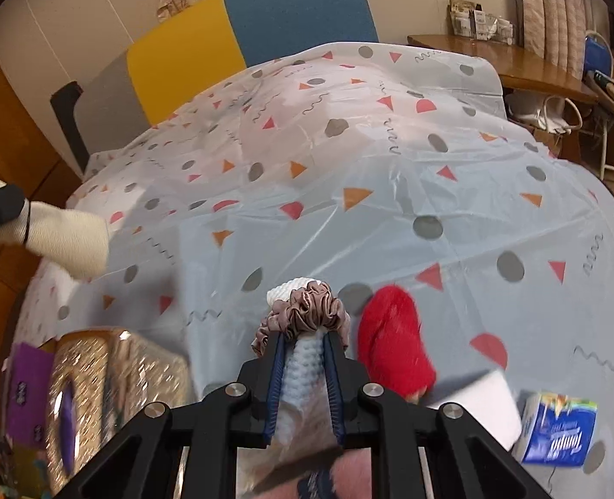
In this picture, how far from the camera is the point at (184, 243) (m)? 0.307 m
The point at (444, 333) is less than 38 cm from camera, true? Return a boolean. true
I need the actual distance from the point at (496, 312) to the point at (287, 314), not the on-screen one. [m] 0.180 m
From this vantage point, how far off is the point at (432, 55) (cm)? 39.4 cm
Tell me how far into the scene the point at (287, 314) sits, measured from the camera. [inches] 4.6 in
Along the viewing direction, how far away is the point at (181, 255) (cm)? 29.3 cm
